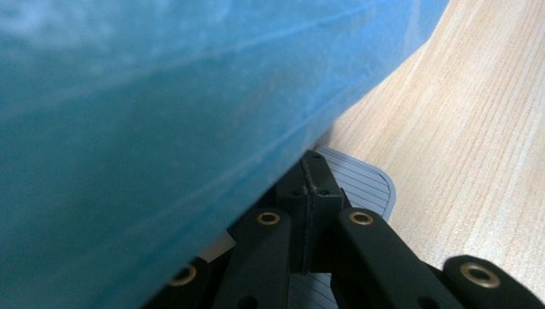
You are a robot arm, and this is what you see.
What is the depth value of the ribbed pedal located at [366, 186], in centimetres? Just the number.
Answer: 12.0
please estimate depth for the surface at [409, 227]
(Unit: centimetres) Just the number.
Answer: 10.9
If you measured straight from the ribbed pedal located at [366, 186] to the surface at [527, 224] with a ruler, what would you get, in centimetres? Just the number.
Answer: 5.7
